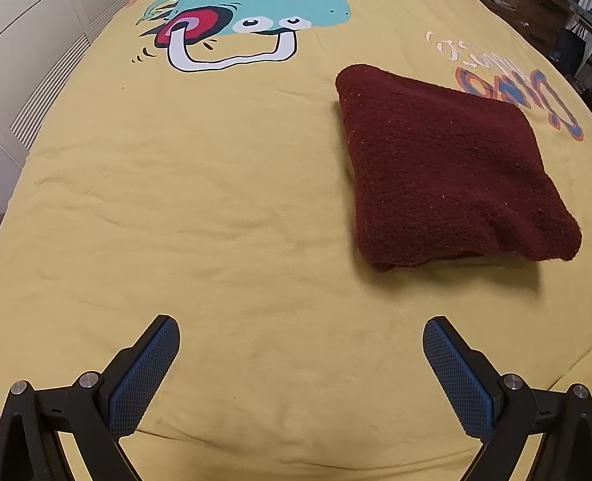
### Is the teal cartoon dinosaur at (x=250, y=9) more in the foreground than the folded dark red garment at (x=452, y=169)? Answer yes or no.
no

### Is the yellow bedspread at (x=183, y=207) more in the foreground than the point at (x=90, y=89)? Answer yes or no.
yes

### Is the point at (x=280, y=69) more in the foreground than the point at (x=220, y=180)? Answer yes or no.
no

### Is the point at (x=504, y=61) more in the foreground than the point at (x=236, y=432)? Answer yes or no.
no

### What distance is the point at (x=413, y=329) from the camera at? In centimeters, please.
25.4 cm or so.

### depth of the point at (x=496, y=154)
In centimeters, please.
23.7 cm from the camera.

### Please determine how far apart the folded dark red garment at (x=452, y=169) and the yellow bedspread at (x=183, y=207) are. In centimeters, please.
They're about 27.7 cm apart.

### Find the real distance, not the image one, between the teal cartoon dinosaur at (x=250, y=9) and the point at (x=90, y=89). In centimeters, please.
They're about 39.3 cm apart.

